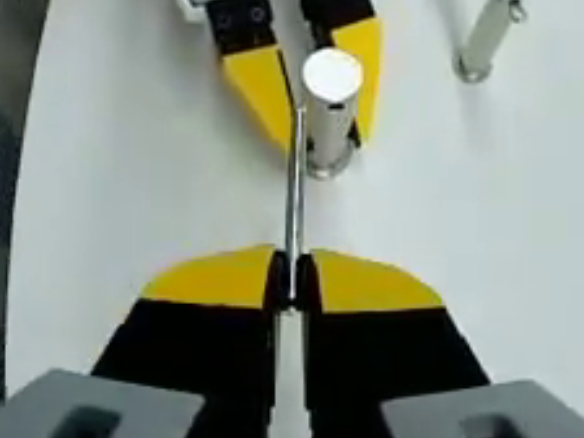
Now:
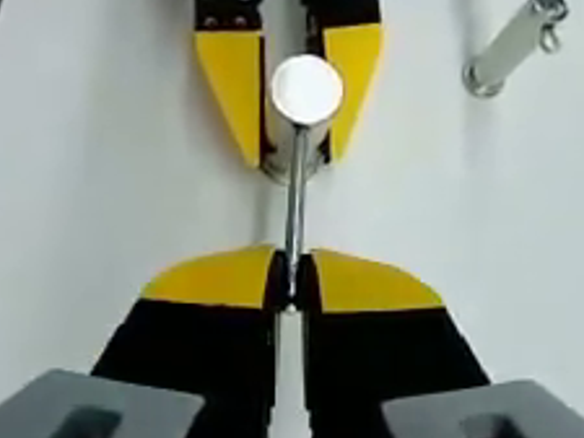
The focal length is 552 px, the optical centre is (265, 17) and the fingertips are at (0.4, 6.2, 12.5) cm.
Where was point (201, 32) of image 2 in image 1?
[226, 56]
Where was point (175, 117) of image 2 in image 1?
[209, 147]
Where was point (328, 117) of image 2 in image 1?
[354, 95]
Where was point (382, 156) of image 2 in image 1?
[393, 151]
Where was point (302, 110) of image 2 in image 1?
[332, 90]
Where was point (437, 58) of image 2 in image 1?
[430, 58]
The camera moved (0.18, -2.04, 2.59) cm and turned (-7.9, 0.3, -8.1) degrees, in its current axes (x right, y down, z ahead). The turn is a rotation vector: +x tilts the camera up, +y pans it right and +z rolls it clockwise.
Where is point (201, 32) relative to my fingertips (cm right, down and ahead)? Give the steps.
Same point in image 1: (226, 56)
Lens distortion: small
Without the rotation = (226, 56) rotated by (7.9, -0.3, 8.1) degrees = (223, -26)
Disparity in y = -26 − 32 = -58 px
Pixels from centre = -26 − 17 = -43 px
Depth = (focal length × move down − pixels from centre × move ahead) / disparity = (552 × (-2.04) − (-43) × 2.59) / (-58) = (-1126.08 − (-111.37)) / (-58) = -1014.71 / (-58) = 17.5 cm
Right of the camera = (x − centre x) × depth / focal length = (201 − 265) × 17.5 / 552 = -2.0 cm
Down from the camera = (y − centre y) × depth / focal length = (32 − 17) × 17.5 / 552 = 0.5 cm
Offset = (right, down, depth) − fingertips = (-2.0, 0.5, 17.5) − (0.4, 6.2, 12.5) = (-2.4, -5.7, 5.0) cm
Is that point where the fingertips would close? no
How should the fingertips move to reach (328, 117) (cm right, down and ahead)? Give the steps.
Same point in image 1: (354, 95)
Lens distortion: small
Without the rotation = (354, 95) rotated by (7.9, -0.3, 8.1) degrees = (344, 30)
Disparity in y = 30 − 117 = -87 px
Pixels from centre = 30 − 17 = 13 px
Depth = (focal length × move down − pixels from centre × move ahead) / disparity = (552 × (-2.04) − 13 × 2.59) / (-87) = (-1126.08 − 33.67) / (-87) = -1159.75 / (-87) = 13.3 cm
Right of the camera = (x − centre x) × depth / focal length = (328 − 265) × 13.3 / 552 = 1.5 cm
Down from the camera = (y − centre y) × depth / focal length = (117 − 17) × 13.3 / 552 = 2.4 cm
Offset = (right, down, depth) − fingertips = (1.5, 2.4, 13.3) − (0.4, 6.2, 12.5) = (1.1, -3.8, 0.8) cm
Is that point where the fingertips would close? no
